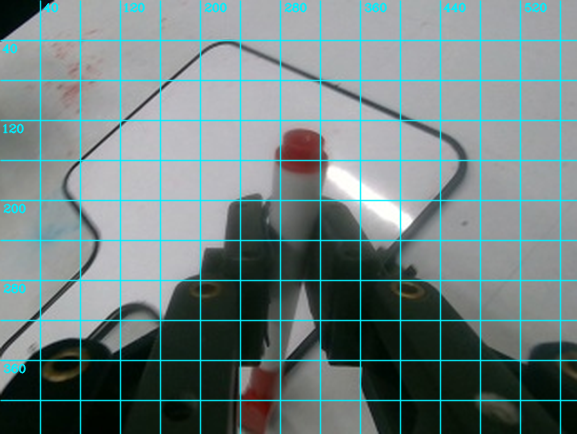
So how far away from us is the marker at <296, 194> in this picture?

8.7 cm.

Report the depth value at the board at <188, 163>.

23.2 cm.

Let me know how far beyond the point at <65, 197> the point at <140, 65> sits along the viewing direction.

5.3 cm.

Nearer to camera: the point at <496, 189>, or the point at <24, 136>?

The point at <496, 189>.

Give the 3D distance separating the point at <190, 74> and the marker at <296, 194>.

22.5 cm.

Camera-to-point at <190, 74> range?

27.6 cm.

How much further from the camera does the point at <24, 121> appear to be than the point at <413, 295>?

23.9 cm.

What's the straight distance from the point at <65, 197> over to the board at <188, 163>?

9.3 cm.

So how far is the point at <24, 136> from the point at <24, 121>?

2.0 cm.

